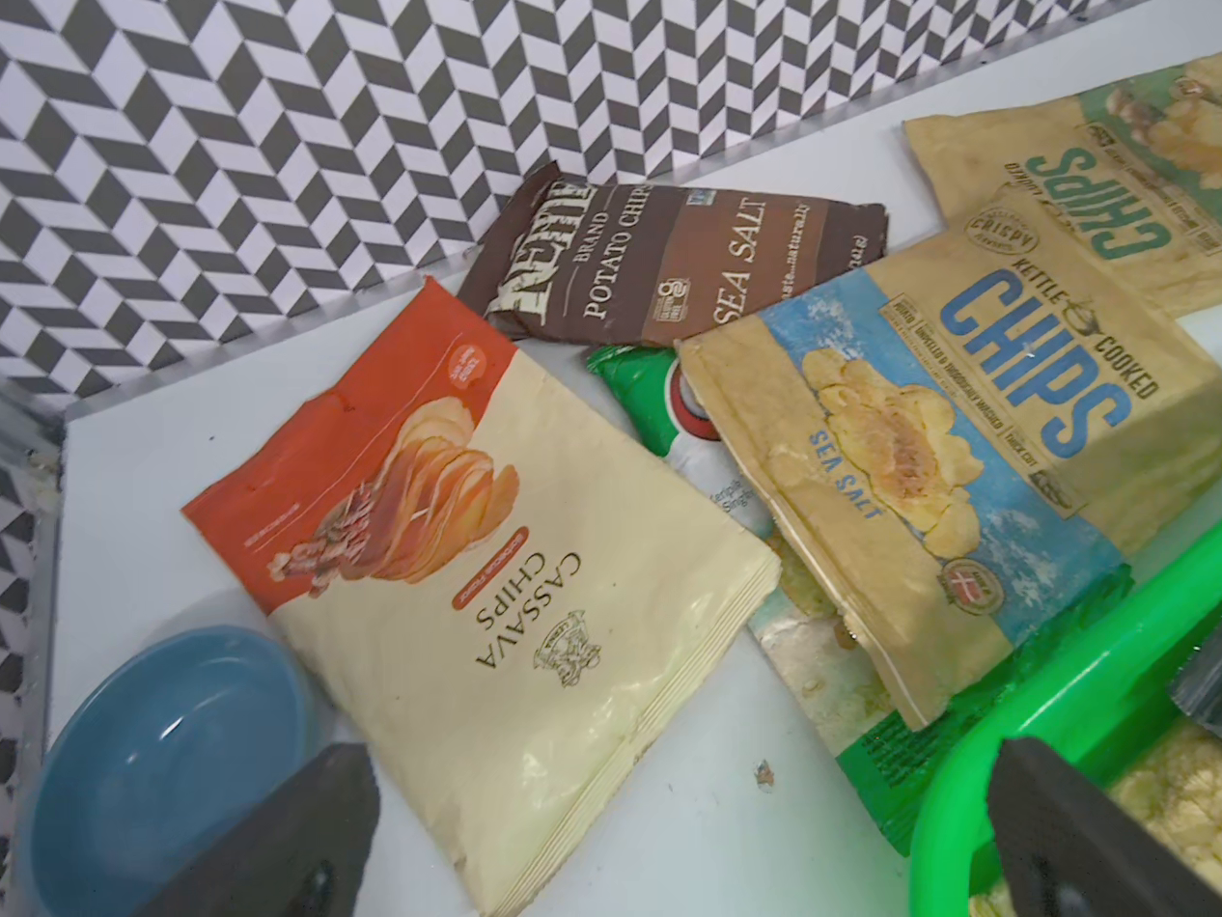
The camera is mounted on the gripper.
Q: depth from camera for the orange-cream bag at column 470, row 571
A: I'd say 31.9 centimetres.
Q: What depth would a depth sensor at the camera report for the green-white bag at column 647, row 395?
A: Roughly 36.9 centimetres.
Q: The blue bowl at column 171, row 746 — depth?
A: That's 32.2 centimetres.
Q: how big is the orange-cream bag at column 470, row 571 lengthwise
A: Approximately 26.1 centimetres.
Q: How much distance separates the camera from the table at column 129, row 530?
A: I'd say 40.3 centimetres.
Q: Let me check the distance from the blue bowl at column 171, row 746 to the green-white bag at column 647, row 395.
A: The distance is about 29.2 centimetres.
